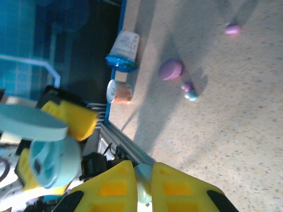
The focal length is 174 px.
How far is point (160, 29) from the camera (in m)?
0.455
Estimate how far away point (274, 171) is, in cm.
21.9
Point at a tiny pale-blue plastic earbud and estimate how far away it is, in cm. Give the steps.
Position in the image: (142, 184)
Edges: (142, 164), (147, 203)
Size in the image = sqrt((147 - 142)^2 + (203 - 164)^2) = 39 px
True size: about 1.9 cm
Distance = focal length * true size / size in the image = 174 * 1.9 / 39 = 8.5 cm
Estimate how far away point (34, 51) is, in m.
0.613
